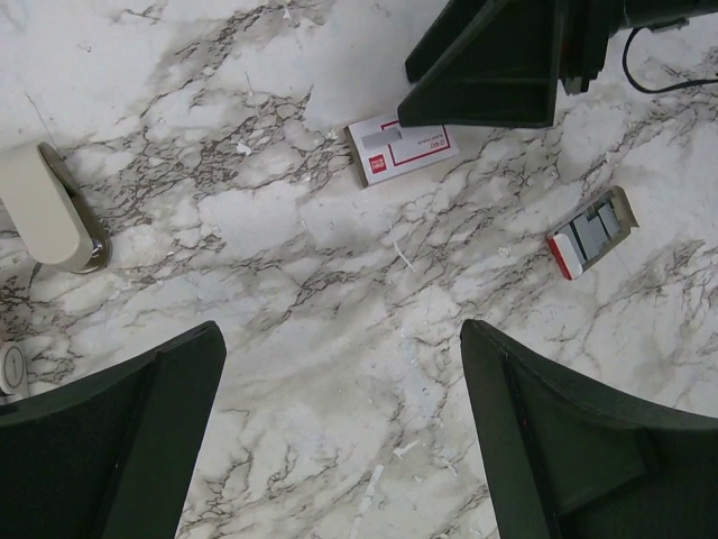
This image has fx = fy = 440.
**Question:** what is distance of the staples at pixel x=591, y=228 to the camera
Use inches. Roughly is fine. Digits only.
**Answer:** 13

**Question:** how far away is the marble table at pixel x=279, y=237 from the camera in this shot
Use inches. Roughly is fine. Digits only.
**Answer:** 11

**Question:** Who's closer to the camera, the stapler at pixel x=47, y=209 or the spot at x=502, y=370?
**Answer:** spot at x=502, y=370

**Question:** Work out how far the spot at x=285, y=193 is from the camera's viewpoint. Use inches. Roughly is fine. Digits only.
**Answer:** 11

**Question:** Say which is more distant from the camera: the spot at x=321, y=363 or the spot at x=540, y=64.
**Answer:** spot at x=321, y=363

**Question:** Depth reading at the spot at x=389, y=82? Use inches. Roughly is fine. Digits only.
**Answer:** 11

**Question:** Let me check the distance from the marble table at pixel x=279, y=237 to the staples at pixel x=591, y=228. Use inches. Roughly is fine. Digits only.
**Answer:** 9

